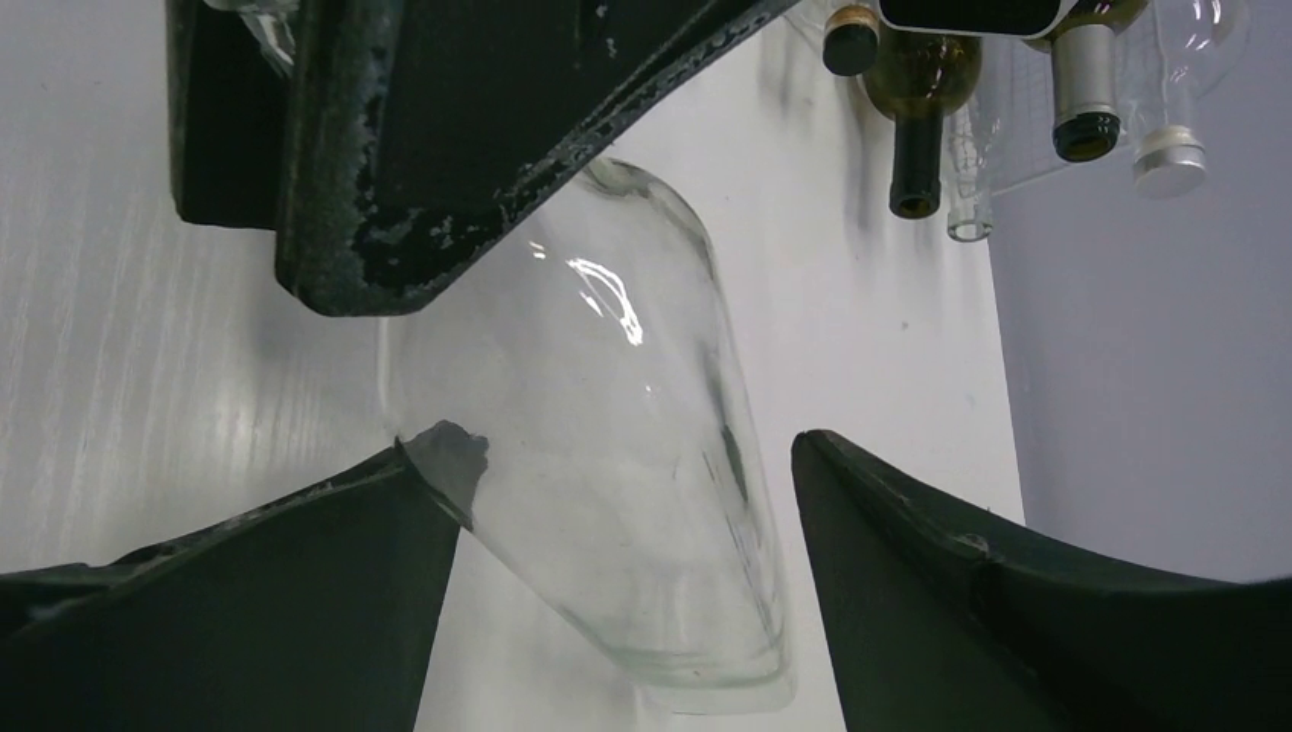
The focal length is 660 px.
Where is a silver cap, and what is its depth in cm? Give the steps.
Position in the image: (1172, 153)
Edges: (1170, 127), (1170, 197)
Apparent span = 197 - 127 = 70 px
Physical span ≈ 4.0 cm
Depth = focal length * physical span / apparent span = 660 * 4.0 / 70 = 37.7 cm
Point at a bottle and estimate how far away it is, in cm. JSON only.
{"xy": [922, 77], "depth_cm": 41.9}
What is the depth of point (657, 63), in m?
0.075
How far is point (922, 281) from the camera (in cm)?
48.6
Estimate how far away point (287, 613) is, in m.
0.070
